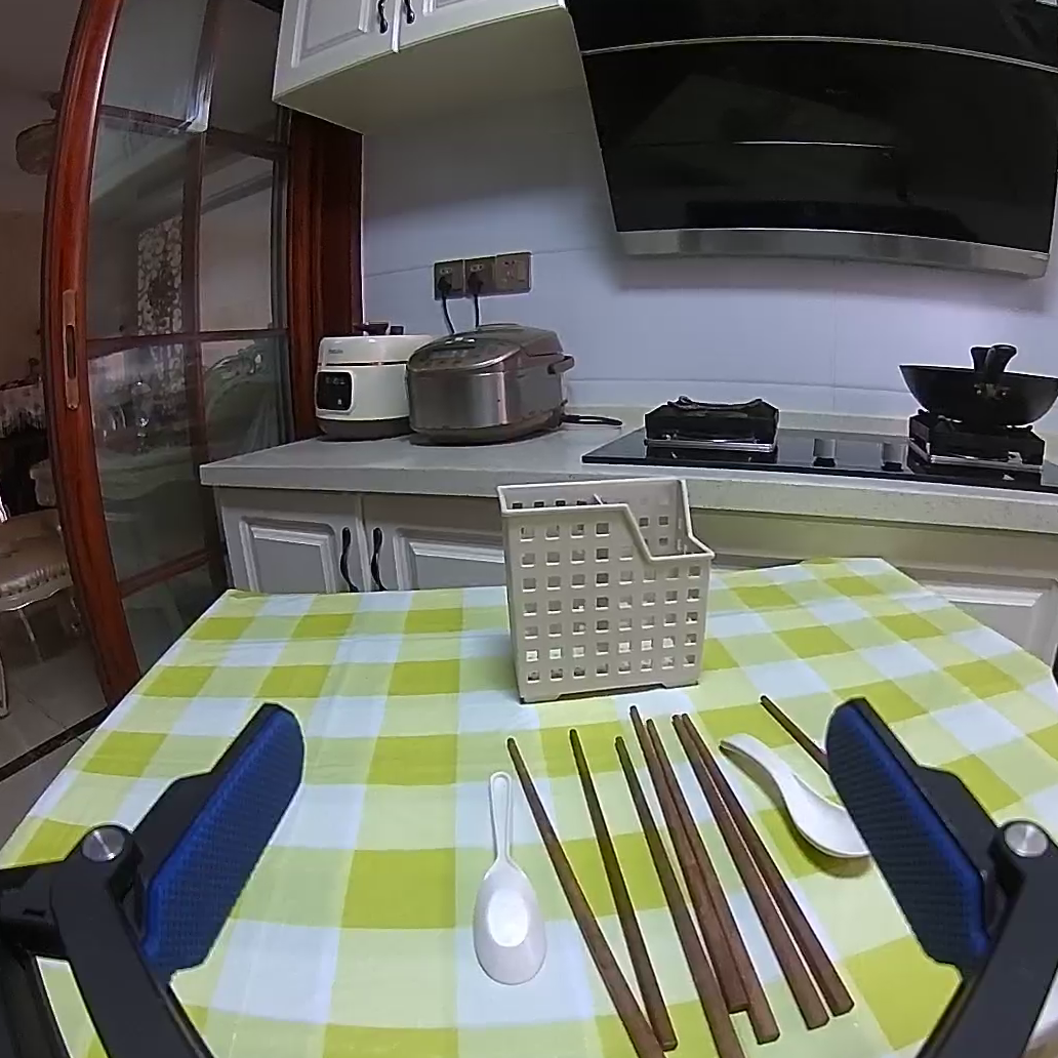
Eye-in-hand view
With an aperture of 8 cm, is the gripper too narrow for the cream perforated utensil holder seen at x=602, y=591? Yes
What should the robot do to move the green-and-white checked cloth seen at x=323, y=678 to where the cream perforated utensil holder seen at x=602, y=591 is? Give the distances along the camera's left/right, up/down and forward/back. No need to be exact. Right 23 cm, up 8 cm, back 5 cm
